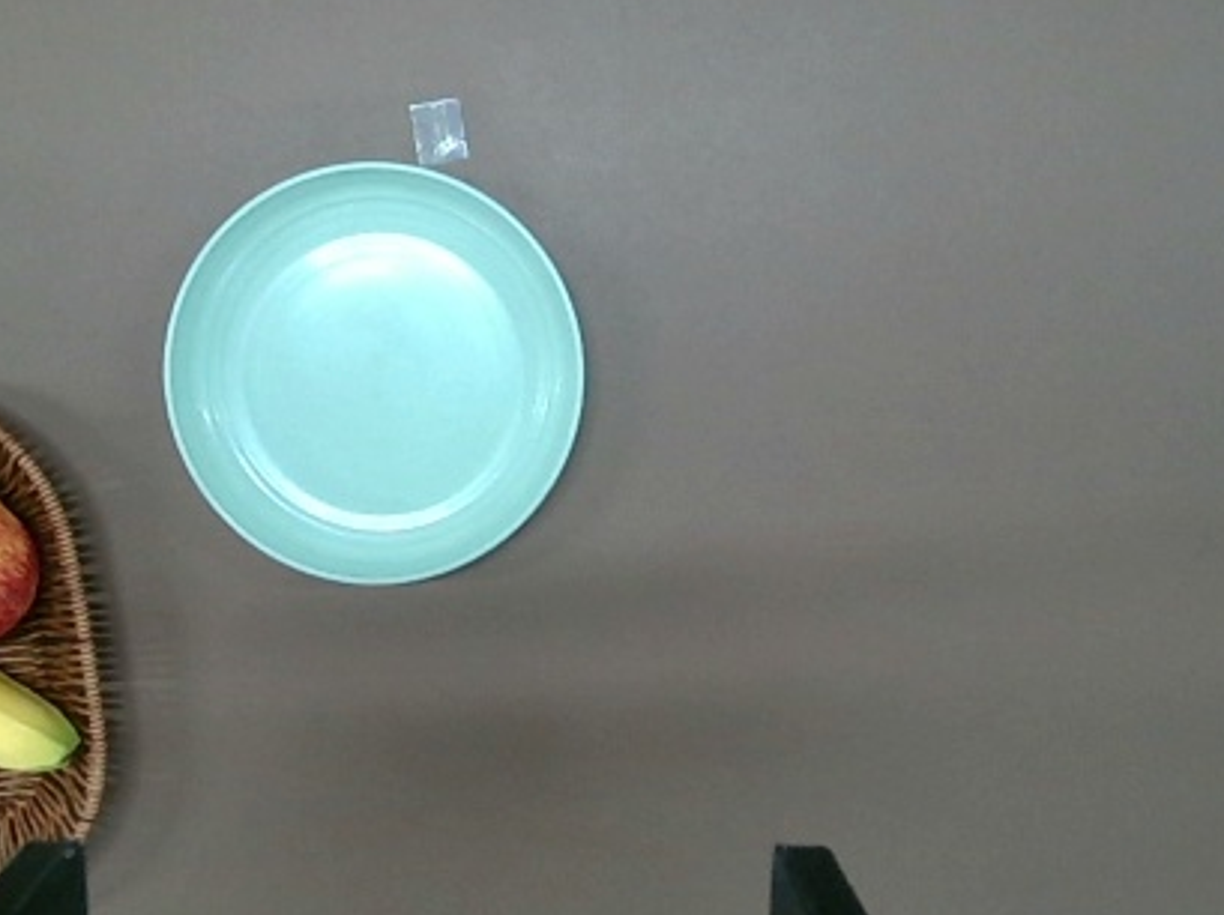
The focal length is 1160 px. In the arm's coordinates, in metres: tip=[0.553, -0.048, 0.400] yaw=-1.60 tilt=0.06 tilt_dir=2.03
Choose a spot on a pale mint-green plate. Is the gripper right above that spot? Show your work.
Pale mint-green plate: at (372, 345)
Going straight down, the gripper lands at: (530, 466)
Offset right in the image ≈ -0.076 m
Offset up in the image ≈ 0.058 m
Image right, in the arm's axes = (cos(yaw), sin(yaw)) = (cos(-1.60), sin(-1.60)) = (-0.029, -1.000)
Image up, in the arm's axes = (-sin(yaw), cos(yaw)) = (1.000, -0.029)
Move = offset right * image right + offset up * image up = -0.076 * (-0.029, -1.000) + 0.058 * (1.000, -0.029) = (0.060, 0.074) m
New position = tip + move = (0.553, -0.048) + (0.060, 0.074) = (0.613, 0.026) m
Distance to move = sqrt(0.060^2 + 0.074^2) = 0.095 m
Lined up (within 0.02 m)? 0.095 >= 0.02, so no
